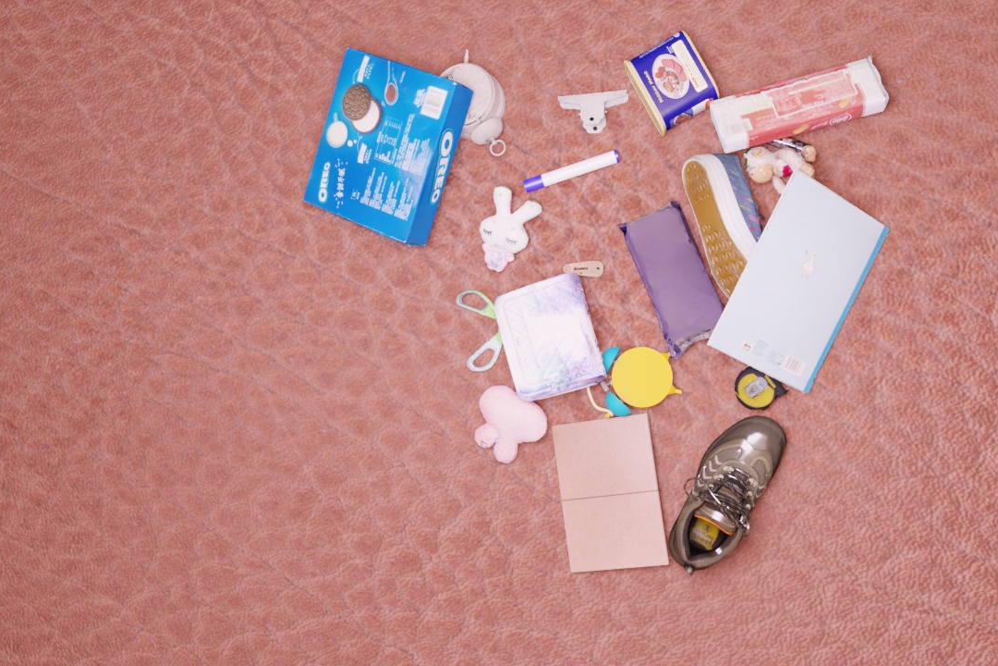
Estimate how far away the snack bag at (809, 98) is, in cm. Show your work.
Endpoints: (716, 129), (882, 81)
Actual span ≈ 23.4 cm
Span in pixels = √((882 - 716)² + (129 - 81)²) = 173 px
Focal length ≈ 850 px
Depth = focal length × actual span / span in pixels = 850 × 23.4 / 173 = 115.0 cm
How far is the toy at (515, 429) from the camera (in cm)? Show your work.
Endpoints: (482, 393), (540, 439)
Actual span ≈ 10.7 cm
Span in pixels = √((540 - 482)² + (439 - 393)²) = 74 px
Depth = focal length × actual span / span in pixels = 850 × 10.7 / 74 = 122.9 cm
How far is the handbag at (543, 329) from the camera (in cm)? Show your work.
Endpoints: (533, 283), (563, 394)
Actual span ≈ 16.1 cm
Span in pixels = √((563 - 533)² + (394 - 283)²) = 115 px
Depth = focal length × actual span / span in pixels = 850 × 16.1 / 115 = 119.0 cm
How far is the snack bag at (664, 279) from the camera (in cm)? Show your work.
Endpoints: (646, 215), (701, 341)
Actual span ≈ 19.0 cm
Span in pixels = √((701 - 646)² + (341 - 215)²) = 137 px
Depth = focal length × actual span / span in pixels = 850 × 19.0 / 137 = 117.9 cm
